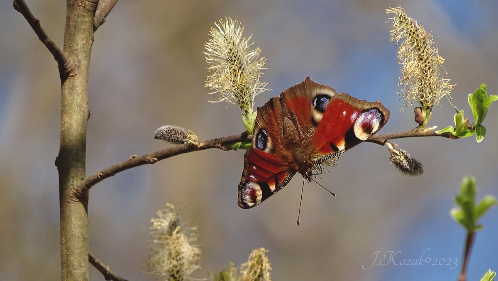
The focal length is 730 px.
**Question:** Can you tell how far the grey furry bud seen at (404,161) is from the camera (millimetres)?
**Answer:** 212 millimetres

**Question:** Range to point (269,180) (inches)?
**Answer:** 8.6 inches

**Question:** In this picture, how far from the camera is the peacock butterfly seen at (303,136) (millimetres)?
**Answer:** 223 millimetres

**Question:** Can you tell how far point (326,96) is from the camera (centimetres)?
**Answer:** 22.7 centimetres

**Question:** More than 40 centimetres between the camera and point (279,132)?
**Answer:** nope

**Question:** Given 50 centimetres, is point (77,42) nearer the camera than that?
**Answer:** yep

